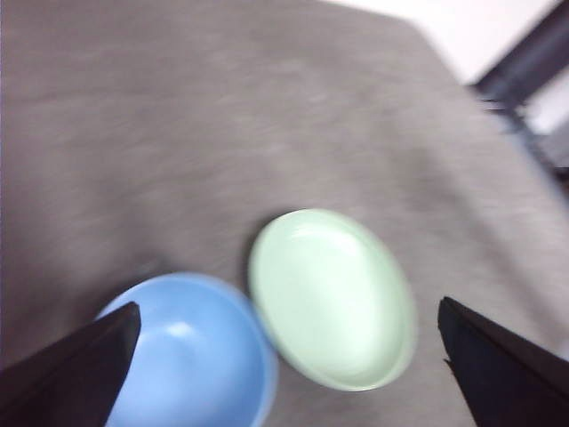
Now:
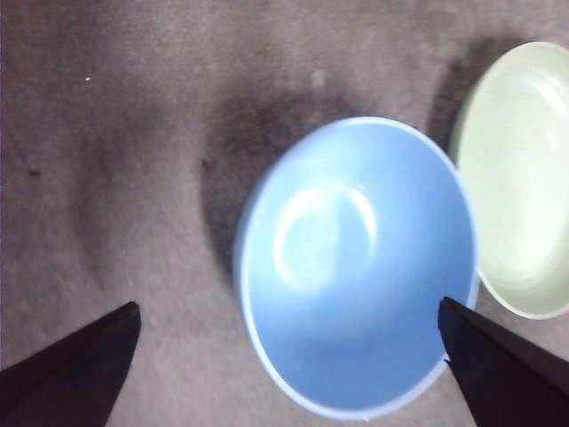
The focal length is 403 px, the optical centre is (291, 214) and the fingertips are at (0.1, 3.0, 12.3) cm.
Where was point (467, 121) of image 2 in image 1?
[256, 273]
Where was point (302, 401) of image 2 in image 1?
out of view
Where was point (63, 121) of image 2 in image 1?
out of view
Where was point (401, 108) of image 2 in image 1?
[212, 272]
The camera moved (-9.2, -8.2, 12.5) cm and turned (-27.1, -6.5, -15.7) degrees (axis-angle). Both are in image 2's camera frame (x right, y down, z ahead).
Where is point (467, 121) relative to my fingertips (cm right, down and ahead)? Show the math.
In image 1: (256, 273)
Lens distortion: small
Corrected for the turn = (256, 273) rotated by (27.1, 6.5, 15.7) degrees = (314, 74)
Disparity in x = 314 - 467 = -153 px
Pixels from centre = 314 - 291 = 23 px
Depth = (focal length * move right - pixels from centre * move ahead) / disparity = (403 * (-9.2) - 23 * 12.5) / (-153) = (-3707.6 - 287.5) / (-153) = -3995.1 / (-153) = 26.1 cm
Right of the camera = (x - centre x) * depth / focal length = (467 - 291) * 26.1 / 403 = 11.4 cm
Down from the camera = (y - centre y) * depth / focal length = (121 - 214) * 26.1 / 403 = -6.0 cm
Offset = (right, down, depth) - fingertips = (11.4, -6.0, 26.1) - (0.1, 3.0, 12.3) = (11.3, -9.0, 13.8) cm
Would closing now pinch that exact spot? no
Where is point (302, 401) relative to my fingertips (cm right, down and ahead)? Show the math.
In image 1: out of view, so can't triangulate
Depth by eye ≈ 16.7 cm
Right of the camera = (x - centre x) * depth / focal length = (302 - 291) * 16.7 / 403 = 0.5 cm
Down from the camera = (y - centre y) * depth / focal length = (401 - 214) * 16.7 / 403 = 7.7 cm
Offset = (right, down, depth) - fingertips = (0.5, 7.7, 16.7) - (0.1, 3.0, 12.3) = (0.4, 4.7, 4.4) cm
Would closing now pinch that exact spot? no
